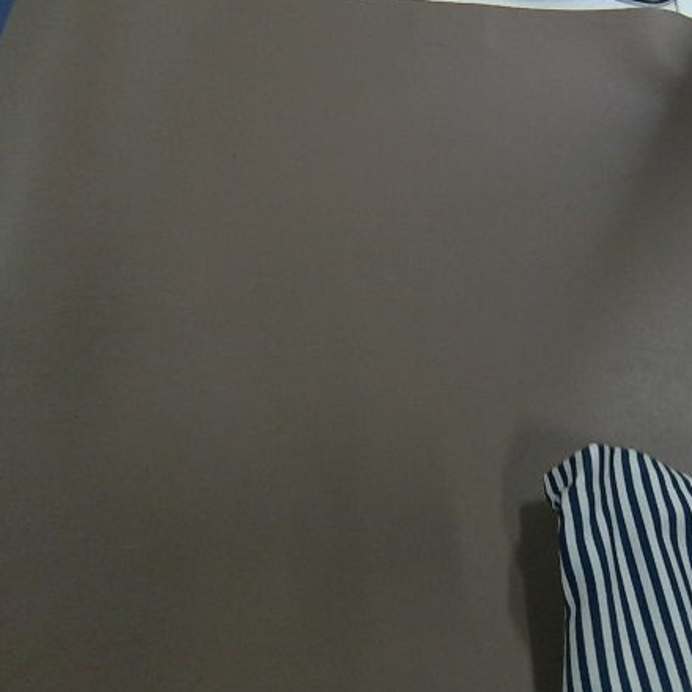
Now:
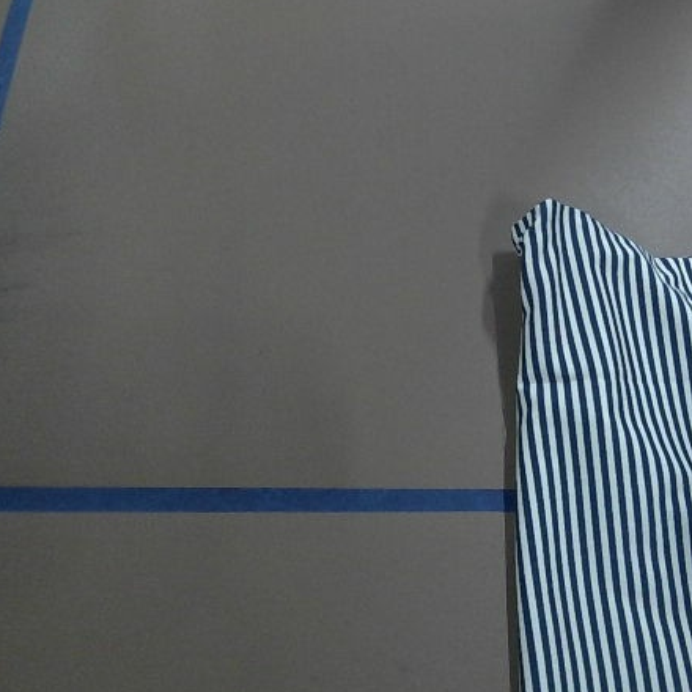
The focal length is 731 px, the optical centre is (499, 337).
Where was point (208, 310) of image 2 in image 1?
[127, 629]
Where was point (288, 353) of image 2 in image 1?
[236, 689]
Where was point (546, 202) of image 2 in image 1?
[590, 447]
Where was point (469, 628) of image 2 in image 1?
out of view
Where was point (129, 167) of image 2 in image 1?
[36, 420]
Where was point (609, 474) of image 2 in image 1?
out of view
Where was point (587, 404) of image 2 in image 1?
out of view
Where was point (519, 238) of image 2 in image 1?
[556, 496]
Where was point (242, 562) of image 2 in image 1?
out of view
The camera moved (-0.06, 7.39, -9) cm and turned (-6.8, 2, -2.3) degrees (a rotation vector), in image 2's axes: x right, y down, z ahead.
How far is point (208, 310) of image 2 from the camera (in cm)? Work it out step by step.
In image 1: (127, 629)
Lens distortion: small
Without the rotation = (127, 629) rotated by (6.8, -2, 2.3) degrees = (100, 522)
Shift in y = 522 - 310 = 212 px
Pixels from centre = 522 - 337 = 185 px
Depth = (focal length * move down - pixels from centre * move ahead) / shift = (731 * 7.39 - 185 * (-9)) / 212 = (5402.09 - (-1665)) / 212 = 7067.09 / 212 = 33.3 cm
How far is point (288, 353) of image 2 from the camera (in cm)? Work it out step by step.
In image 1: (236, 689)
Lens distortion: small
Without the rotation = (236, 689) rotated by (6.8, -2, 2.3) degrees = (208, 581)
Shift in y = 581 - 353 = 228 px
Pixels from centre = 581 - 337 = 244 px
Depth = (focal length * move down - pixels from centre * move ahead) / shift = (731 * 7.39 - 244 * (-9)) / 228 = (5402.09 - (-2196)) / 228 = 7598.09 / 228 = 33.3 cm
